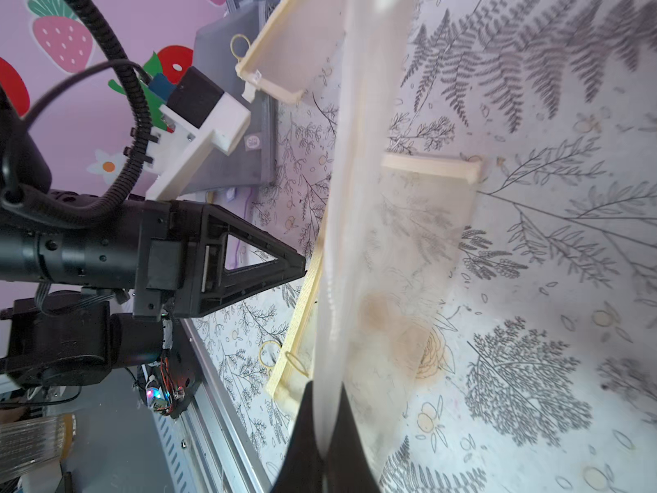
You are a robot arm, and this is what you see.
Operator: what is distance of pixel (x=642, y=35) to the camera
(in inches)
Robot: Roughly 6.0in
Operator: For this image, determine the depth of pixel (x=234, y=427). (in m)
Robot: Roughly 0.288m
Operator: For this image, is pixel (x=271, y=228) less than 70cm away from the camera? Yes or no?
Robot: Yes
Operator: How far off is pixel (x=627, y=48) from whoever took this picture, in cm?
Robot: Roughly 15.4cm
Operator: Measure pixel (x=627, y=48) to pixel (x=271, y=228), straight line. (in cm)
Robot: Roughly 28.3cm
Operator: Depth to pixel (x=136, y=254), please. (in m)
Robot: Roughly 0.160m
